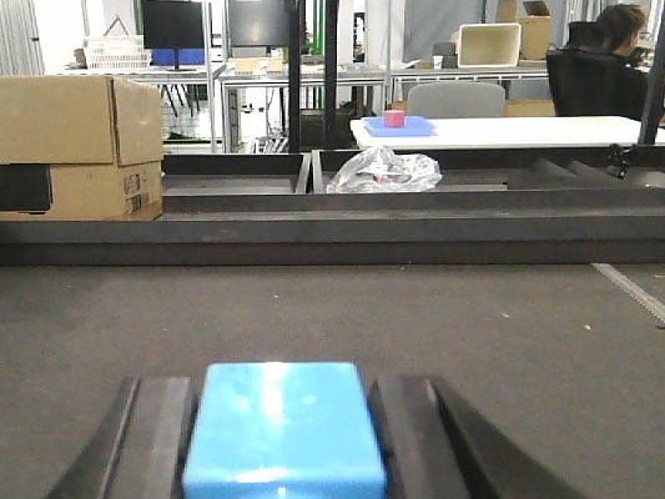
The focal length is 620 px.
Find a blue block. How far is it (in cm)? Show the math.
Location: (283, 477)
Edge pixels: (185, 468), (382, 468)
Size in the image = 382 - 185 = 197 px
Actual size ≈ 2.7 cm
Depth = focal length × actual size / size in the image = 620 × 2.7 / 197 = 8.5 cm
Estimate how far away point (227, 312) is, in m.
0.817
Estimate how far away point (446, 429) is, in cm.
9.3
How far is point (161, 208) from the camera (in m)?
1.147
